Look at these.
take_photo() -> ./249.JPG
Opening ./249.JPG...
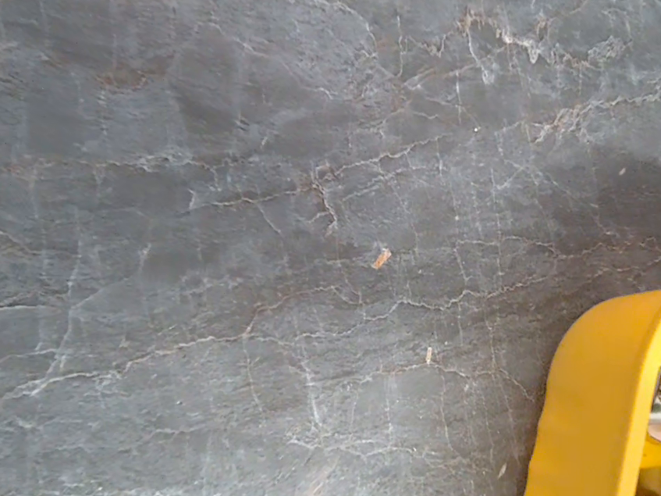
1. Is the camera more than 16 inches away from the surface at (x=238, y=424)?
No.
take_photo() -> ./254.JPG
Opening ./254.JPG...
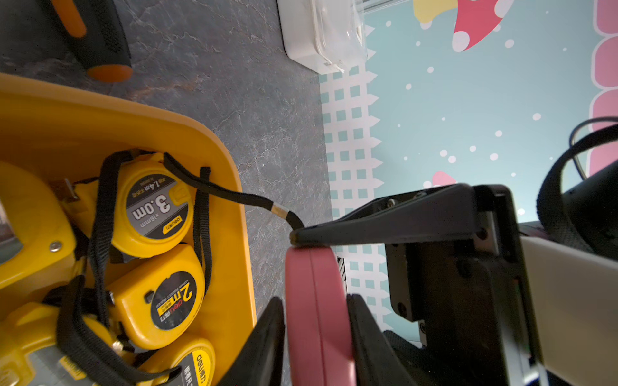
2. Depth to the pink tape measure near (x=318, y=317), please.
3.1 inches.
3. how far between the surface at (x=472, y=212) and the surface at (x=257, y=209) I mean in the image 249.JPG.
3.3 inches.
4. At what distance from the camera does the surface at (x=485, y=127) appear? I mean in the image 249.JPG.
8.3 inches.
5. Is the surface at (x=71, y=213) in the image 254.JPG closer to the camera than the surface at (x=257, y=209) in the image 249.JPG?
Yes.
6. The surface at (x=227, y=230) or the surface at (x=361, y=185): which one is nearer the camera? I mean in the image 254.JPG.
The surface at (x=227, y=230).
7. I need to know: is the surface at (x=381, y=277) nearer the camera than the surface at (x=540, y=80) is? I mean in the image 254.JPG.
No.
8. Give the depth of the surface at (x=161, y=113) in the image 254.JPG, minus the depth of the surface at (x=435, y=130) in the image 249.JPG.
-3.5 inches.
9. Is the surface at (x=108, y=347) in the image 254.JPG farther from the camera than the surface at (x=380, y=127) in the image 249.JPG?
No.
